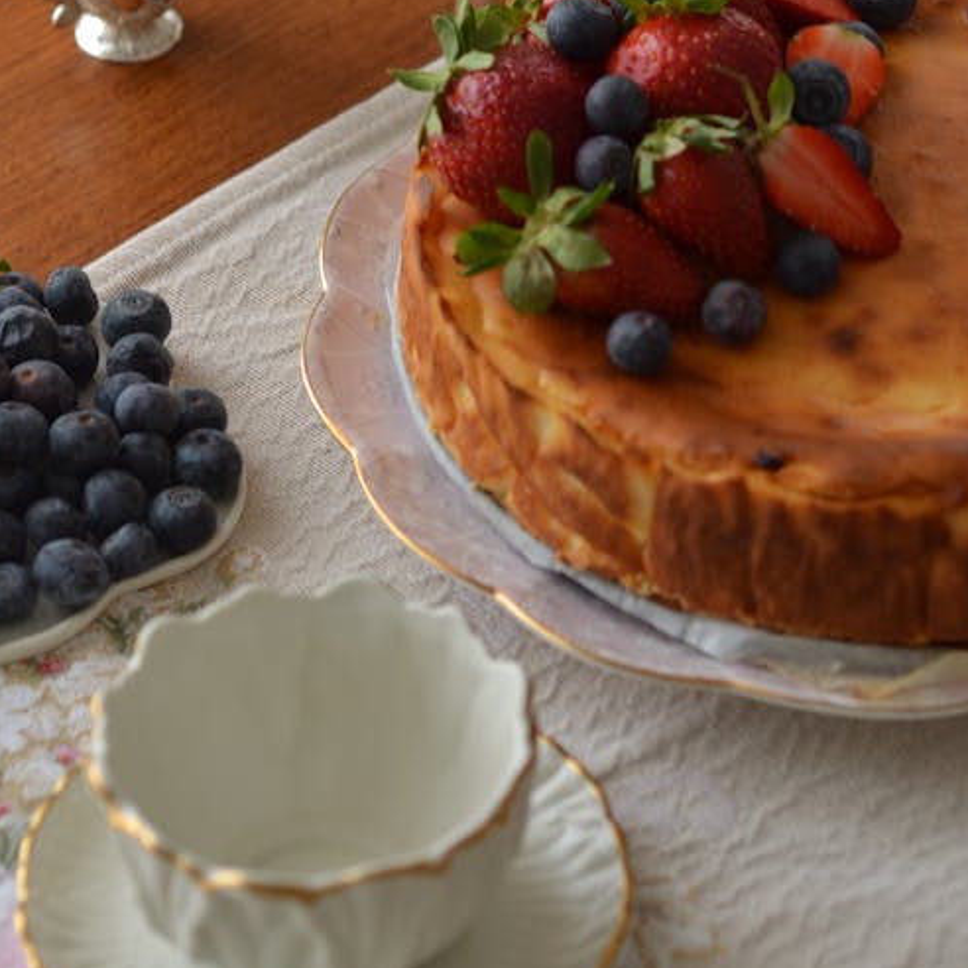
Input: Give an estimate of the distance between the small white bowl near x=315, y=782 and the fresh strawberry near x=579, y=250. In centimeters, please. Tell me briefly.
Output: 14.1 cm
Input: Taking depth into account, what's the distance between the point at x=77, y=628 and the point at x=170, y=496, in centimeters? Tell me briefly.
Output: Roughly 4.0 cm in a straight line.
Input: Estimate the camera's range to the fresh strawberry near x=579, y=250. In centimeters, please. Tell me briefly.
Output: Around 99.3 cm.
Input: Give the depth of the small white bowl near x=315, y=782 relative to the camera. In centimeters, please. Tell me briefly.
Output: 93.3 cm.
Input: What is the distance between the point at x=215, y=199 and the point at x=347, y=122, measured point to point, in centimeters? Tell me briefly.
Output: Around 4.9 cm, point to point.
